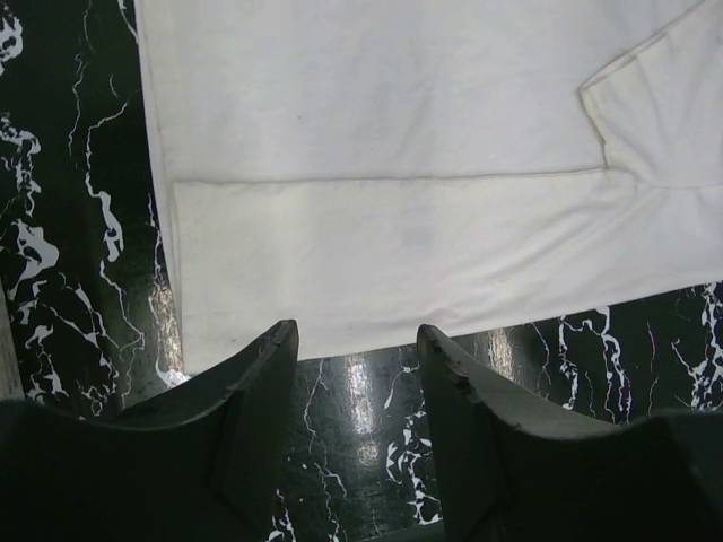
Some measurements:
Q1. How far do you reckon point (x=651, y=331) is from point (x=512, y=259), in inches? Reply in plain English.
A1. The distance of point (x=651, y=331) from point (x=512, y=259) is about 7.0 inches.

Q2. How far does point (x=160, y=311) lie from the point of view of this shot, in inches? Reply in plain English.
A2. The camera sees point (x=160, y=311) at a depth of 13.5 inches.

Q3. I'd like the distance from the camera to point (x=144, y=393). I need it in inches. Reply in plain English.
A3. The camera is separated from point (x=144, y=393) by 13.5 inches.

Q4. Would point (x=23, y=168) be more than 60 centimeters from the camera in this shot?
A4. nope

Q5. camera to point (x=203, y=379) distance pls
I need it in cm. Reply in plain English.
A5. From the viewpoint of this photo, point (x=203, y=379) is 9.1 centimeters away.

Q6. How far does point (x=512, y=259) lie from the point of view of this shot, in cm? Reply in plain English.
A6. From where the picture was taken, point (x=512, y=259) is about 39.8 centimeters away.

